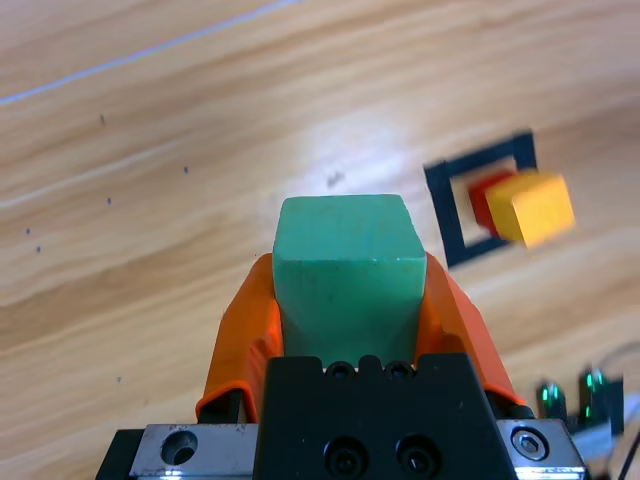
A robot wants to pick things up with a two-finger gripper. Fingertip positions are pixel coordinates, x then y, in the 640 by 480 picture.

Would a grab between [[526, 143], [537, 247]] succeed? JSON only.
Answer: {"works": true}

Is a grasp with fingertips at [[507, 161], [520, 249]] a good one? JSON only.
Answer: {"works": true}

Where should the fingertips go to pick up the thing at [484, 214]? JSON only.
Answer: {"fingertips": [[467, 221], [569, 191]]}

